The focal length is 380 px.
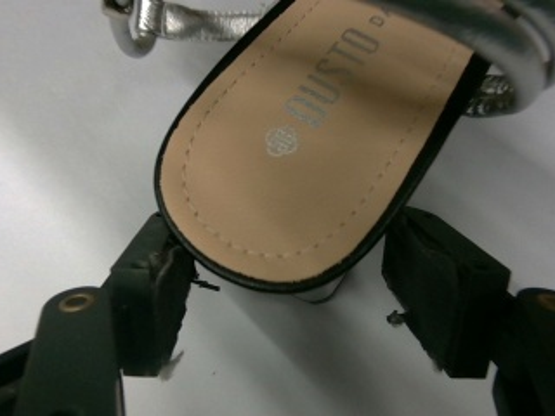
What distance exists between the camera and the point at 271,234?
0.246 ft

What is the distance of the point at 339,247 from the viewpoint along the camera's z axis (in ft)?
0.24

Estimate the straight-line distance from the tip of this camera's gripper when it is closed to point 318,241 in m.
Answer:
0.04

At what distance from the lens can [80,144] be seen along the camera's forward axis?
5.72 inches

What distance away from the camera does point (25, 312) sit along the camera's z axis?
0.13m

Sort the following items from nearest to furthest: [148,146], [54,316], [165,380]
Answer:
[54,316] < [165,380] < [148,146]

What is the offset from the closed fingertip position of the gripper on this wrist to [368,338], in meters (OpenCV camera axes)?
(0.026, 0.035, 0.009)

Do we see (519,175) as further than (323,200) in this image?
Yes

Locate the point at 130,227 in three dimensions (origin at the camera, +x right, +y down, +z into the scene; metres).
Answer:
(-0.054, 0.007, 0.136)

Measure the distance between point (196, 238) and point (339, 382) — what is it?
74mm

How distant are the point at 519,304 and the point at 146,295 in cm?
6.5

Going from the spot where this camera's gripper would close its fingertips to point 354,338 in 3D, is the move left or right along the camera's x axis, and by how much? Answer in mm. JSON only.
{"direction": "right", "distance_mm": 22}

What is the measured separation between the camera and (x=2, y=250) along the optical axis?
0.452ft

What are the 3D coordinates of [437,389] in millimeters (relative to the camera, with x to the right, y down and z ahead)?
(48, 55, 117)

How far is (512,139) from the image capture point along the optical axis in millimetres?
132

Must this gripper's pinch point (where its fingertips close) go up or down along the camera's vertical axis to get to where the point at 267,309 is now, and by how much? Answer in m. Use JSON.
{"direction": "down", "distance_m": 0.027}

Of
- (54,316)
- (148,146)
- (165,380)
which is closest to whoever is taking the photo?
(54,316)

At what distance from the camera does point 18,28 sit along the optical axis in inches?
6.35

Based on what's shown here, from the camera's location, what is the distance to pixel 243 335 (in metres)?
0.12

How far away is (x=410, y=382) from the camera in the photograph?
118mm

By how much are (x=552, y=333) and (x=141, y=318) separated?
0.07 metres

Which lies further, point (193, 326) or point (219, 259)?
point (193, 326)

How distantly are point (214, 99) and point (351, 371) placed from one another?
91 mm

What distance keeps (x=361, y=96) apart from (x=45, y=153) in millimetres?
127

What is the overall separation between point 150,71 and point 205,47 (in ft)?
0.08

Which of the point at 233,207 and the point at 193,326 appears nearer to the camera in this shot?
the point at 233,207

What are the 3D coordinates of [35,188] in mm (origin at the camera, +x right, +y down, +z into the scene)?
(-95, -8, 143)
